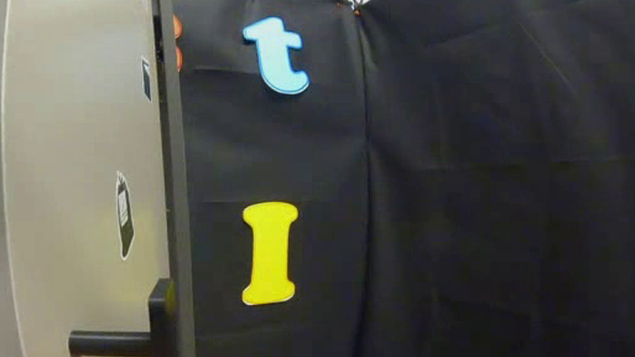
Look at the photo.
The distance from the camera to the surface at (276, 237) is 118.2 cm.
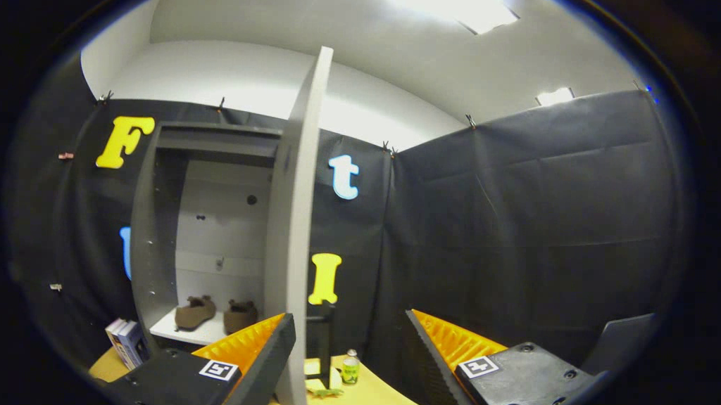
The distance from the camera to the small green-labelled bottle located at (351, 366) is 53.6 cm.
